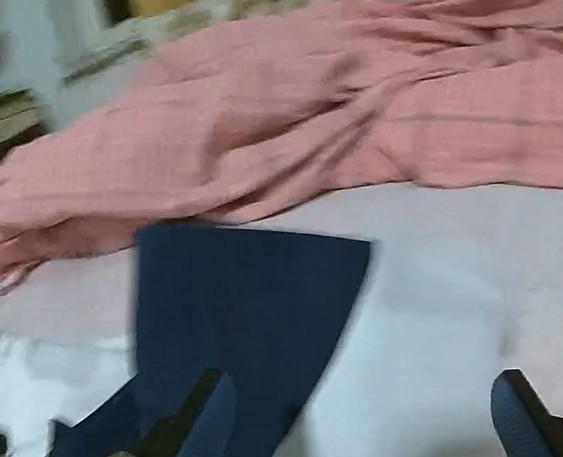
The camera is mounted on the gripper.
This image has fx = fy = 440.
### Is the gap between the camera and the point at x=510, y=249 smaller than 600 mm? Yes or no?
Yes.

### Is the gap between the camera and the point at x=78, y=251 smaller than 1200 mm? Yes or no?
Yes.

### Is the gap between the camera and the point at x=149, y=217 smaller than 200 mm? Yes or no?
No.

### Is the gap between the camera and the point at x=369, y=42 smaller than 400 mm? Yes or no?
No.

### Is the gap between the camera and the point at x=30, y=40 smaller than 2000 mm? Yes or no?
Yes.

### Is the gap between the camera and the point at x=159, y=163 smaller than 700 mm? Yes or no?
Yes.

